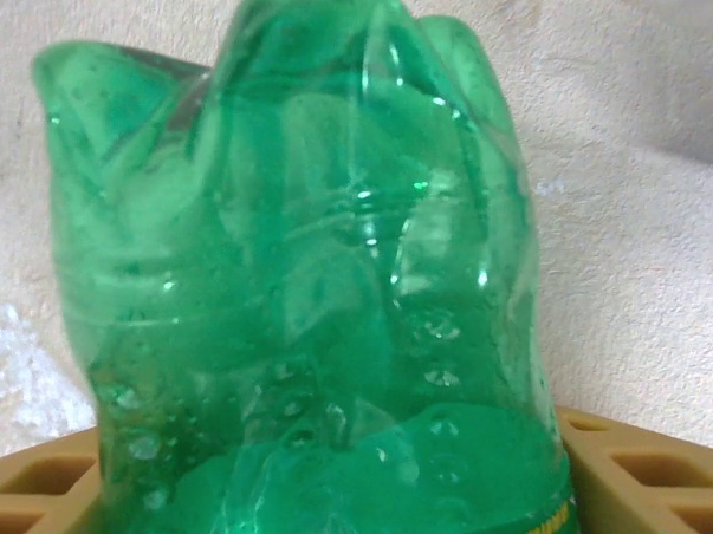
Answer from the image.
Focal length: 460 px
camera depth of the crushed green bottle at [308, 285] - 6.5 cm
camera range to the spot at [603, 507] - 6.5 cm
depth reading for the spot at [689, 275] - 9.2 cm
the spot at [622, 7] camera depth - 8.8 cm
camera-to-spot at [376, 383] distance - 6.2 cm
